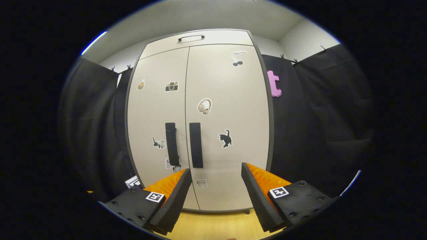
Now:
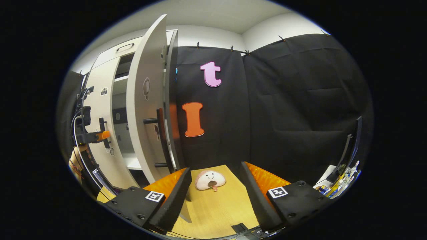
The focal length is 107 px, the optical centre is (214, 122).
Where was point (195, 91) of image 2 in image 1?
hidden
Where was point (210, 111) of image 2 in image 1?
hidden
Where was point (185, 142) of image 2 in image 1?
hidden
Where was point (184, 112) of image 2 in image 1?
hidden
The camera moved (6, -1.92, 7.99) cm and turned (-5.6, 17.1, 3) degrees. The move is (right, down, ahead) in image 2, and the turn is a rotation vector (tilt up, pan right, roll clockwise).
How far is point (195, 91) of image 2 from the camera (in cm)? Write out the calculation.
In image 1: hidden, so can't triangulate
Estimated depth ≈ 34.6 cm
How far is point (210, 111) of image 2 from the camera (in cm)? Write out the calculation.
In image 1: hidden, so can't triangulate
Estimated depth ≈ 37.3 cm
